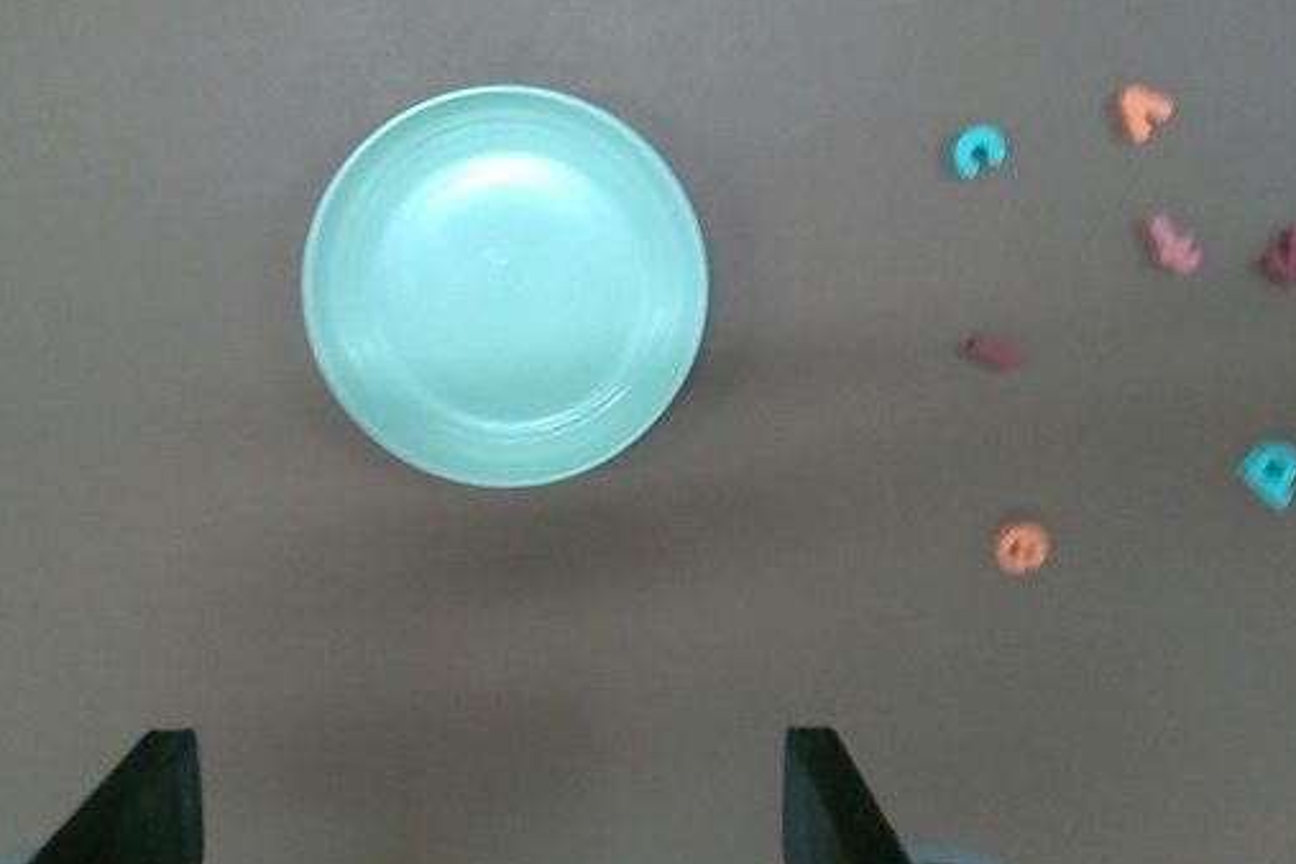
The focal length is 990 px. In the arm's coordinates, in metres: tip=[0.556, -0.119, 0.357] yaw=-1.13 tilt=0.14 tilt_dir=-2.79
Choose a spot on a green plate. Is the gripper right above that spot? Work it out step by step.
Green plate: at (507, 262)
Going straight down, the gripper lands at: (546, 340)
Offset right in the image ≈ -0.018 m
Offset up in the image ≈ 0.041 m
Image right, in the arm's axes = (cos(yaw), sin(yaw)) = (cos(-1.13), sin(-1.13)) = (0.427, -0.904)
Image up, in the arm's axes = (-sin(yaw), cos(yaw)) = (0.904, 0.427)
Move = offset right × image right + offset up × image up = -0.018 × (0.427, -0.904) + 0.041 × (0.904, 0.427) = (0.029, 0.034) m
Target = tip + move = (0.556, -0.119) + (0.029, 0.034) = (0.585, -0.085) m
Distance to move = √(0.029² + 0.034²) = 0.045 m
Lined up (within 0.02 m)? 0.045 ≥ 0.02, so no
